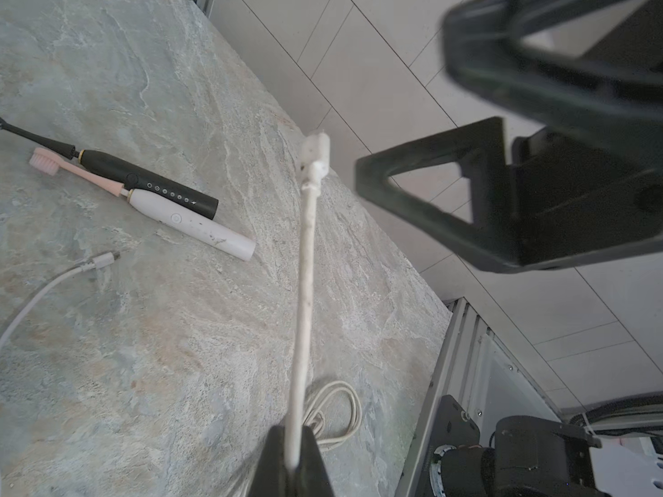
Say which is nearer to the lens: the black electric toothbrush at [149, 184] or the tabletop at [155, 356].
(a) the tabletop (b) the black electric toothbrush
(a)
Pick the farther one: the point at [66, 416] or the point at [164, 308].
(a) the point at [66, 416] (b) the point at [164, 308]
(b)
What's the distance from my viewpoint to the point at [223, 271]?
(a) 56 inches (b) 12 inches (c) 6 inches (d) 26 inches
(b)
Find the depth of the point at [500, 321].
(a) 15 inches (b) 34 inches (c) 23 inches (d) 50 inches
(c)
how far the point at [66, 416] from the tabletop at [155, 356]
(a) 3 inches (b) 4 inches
(a)
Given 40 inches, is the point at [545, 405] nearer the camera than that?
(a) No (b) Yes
(b)
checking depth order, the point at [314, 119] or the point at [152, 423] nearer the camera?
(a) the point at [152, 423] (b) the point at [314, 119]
(a)
